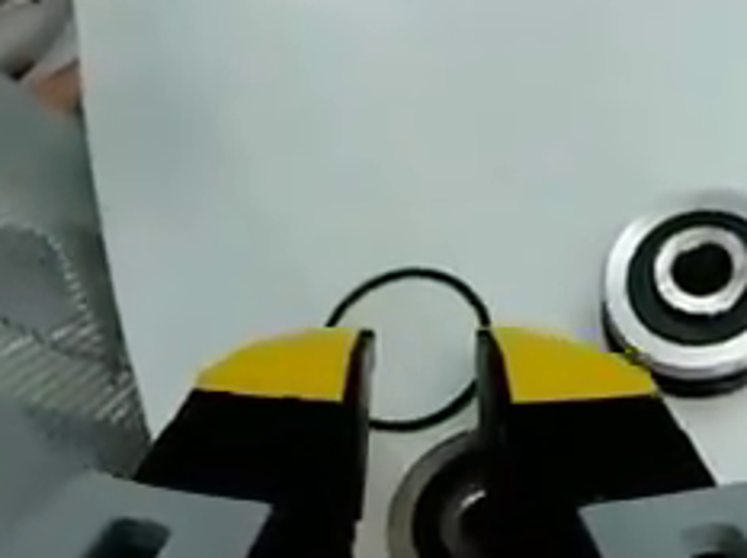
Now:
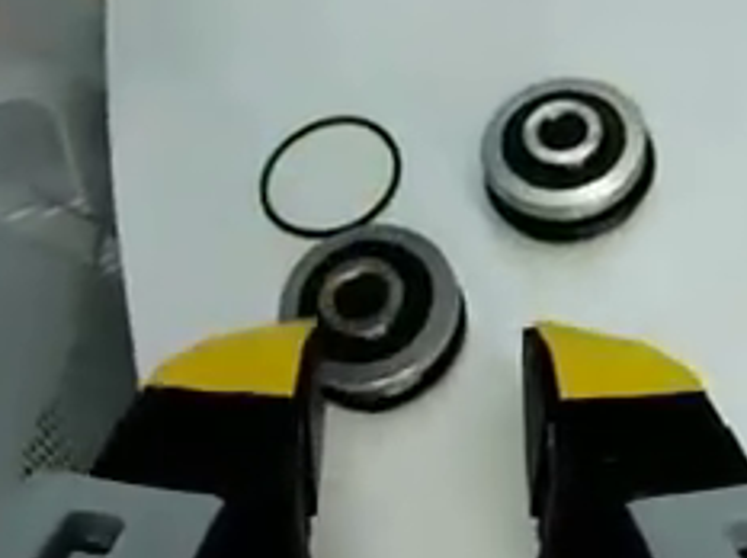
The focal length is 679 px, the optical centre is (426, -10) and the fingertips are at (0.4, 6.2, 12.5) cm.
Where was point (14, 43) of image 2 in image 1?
out of view
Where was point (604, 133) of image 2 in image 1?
[744, 257]
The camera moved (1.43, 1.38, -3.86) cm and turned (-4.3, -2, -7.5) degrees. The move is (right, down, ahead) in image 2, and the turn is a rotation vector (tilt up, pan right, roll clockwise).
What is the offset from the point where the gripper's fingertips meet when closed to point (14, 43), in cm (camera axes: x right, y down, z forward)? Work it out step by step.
Match in image 1: out of view, so can't triangulate
Depth ≈ 25.7 cm
Right of the camera ≈ -18.0 cm
Down from the camera ≈ 2.3 cm
From the fingertips = (right, down, depth) − fingertips = (-18.0, 2.3, 25.7) − (0.4, 6.2, 12.5) = (-18.4, -3.9, 13.2) cm
Between the fingers? no
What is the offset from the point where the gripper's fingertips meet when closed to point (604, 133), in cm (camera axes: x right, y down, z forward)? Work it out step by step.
Match in image 1: (744, 257)
Lens distortion: too large to triangulate
Depth ≈ 16.1 cm
Right of the camera ≈ 4.4 cm
Down from the camera ≈ 3.5 cm
From the fingertips = (right, down, depth) − fingertips = (4.4, 3.5, 16.1) − (0.4, 6.2, 12.5) = (4.0, -2.7, 3.6) cm
Between the fingers? no
